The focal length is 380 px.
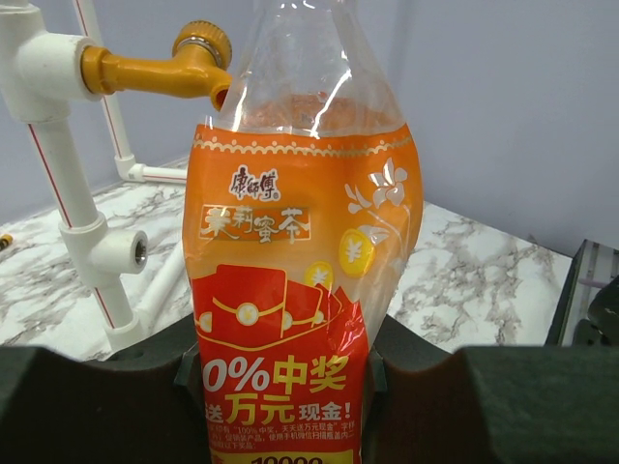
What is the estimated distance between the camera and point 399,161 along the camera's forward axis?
0.088 metres

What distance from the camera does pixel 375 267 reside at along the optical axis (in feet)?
0.261

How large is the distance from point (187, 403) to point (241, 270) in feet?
0.089

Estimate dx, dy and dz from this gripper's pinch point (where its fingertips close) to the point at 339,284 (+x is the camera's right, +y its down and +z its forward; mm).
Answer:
(12, -9, -74)

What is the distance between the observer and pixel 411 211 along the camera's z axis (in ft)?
0.284

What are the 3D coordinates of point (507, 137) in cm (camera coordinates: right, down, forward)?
(32.3, -16.4, 62.5)

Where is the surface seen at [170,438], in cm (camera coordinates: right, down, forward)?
(-2.5, 3.5, 6.5)

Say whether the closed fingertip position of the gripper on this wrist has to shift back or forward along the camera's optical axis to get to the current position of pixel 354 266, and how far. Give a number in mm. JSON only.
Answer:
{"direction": "back", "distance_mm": 71}

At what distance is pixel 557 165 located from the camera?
60.0 centimetres

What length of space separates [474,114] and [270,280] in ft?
2.194

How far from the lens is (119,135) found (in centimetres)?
65.2

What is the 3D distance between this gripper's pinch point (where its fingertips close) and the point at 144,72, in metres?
0.172

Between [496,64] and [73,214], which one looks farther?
[496,64]

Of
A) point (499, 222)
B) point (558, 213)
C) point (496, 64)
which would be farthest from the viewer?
point (499, 222)

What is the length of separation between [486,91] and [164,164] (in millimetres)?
617

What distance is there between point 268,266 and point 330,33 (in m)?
0.058

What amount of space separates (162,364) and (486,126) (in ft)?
2.254

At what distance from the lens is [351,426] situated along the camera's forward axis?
78 millimetres

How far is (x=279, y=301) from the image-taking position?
74 millimetres

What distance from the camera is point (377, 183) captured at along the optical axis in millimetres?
84

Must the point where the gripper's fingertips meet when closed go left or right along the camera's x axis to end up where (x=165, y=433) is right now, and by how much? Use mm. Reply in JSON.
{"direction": "left", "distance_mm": 18}

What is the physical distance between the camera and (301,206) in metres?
0.074

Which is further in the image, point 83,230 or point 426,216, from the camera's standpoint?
point 426,216

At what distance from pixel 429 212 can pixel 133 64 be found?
0.565m

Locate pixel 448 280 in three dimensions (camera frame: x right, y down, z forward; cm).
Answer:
(19.4, 6.3, 54.1)

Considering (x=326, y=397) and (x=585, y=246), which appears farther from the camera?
(x=585, y=246)

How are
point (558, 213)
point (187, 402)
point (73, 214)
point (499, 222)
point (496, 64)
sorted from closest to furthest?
point (187, 402) → point (73, 214) → point (496, 64) → point (558, 213) → point (499, 222)
